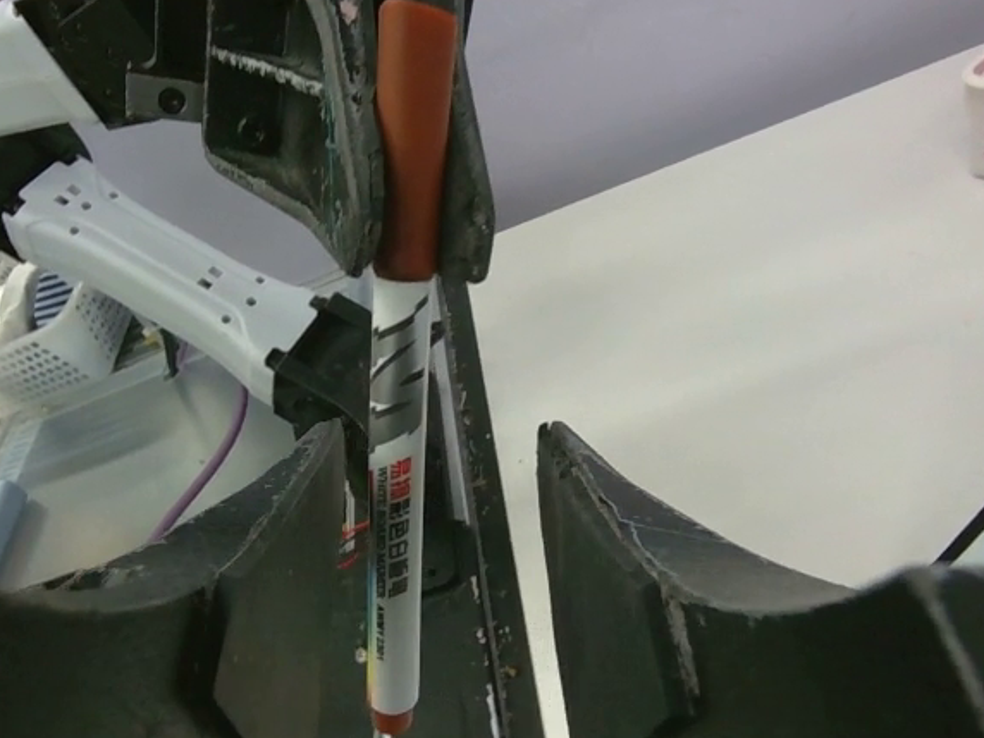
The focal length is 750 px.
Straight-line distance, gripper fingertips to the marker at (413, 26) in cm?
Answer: 7.6 cm
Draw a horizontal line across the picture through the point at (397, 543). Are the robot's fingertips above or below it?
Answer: above
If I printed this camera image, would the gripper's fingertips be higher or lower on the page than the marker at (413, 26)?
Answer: lower
